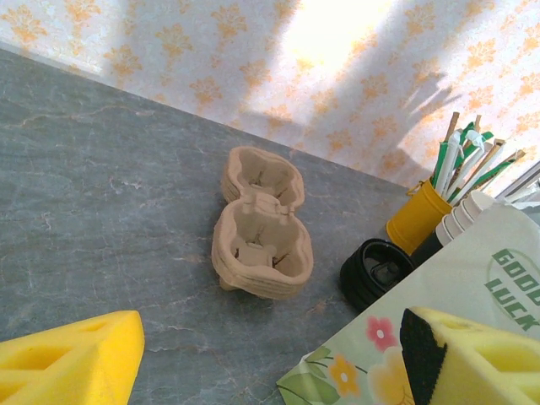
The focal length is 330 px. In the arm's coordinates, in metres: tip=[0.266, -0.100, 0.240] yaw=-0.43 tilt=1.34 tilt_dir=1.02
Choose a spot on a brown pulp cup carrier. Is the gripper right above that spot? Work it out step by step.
Brown pulp cup carrier: at (257, 228)
Where the gripper would land: below the image
Gap right in the image ≈ 0.069 m
Gap up in the image ≈ 0.226 m
Image right, in the arm's axes = (cos(yaw), sin(yaw)) = (cos(-0.43), sin(-0.43)) = (0.909, -0.417)
Image up, in the arm's axes = (-sin(yaw), cos(yaw)) = (0.417, 0.909)
Move = gap right * image right + gap up * image up = 0.069 * (0.909, -0.417) + 0.226 * (0.417, 0.909) = (0.157, 0.177) m
New position = tip + move = (0.266, -0.100) + (0.157, 0.177) = (0.423, 0.077) m
Length of the move = sqrt(0.157^2 + 0.177^2) = 0.237 m
Lined up (within 0.02 m)? 0.237 >= 0.02, so no
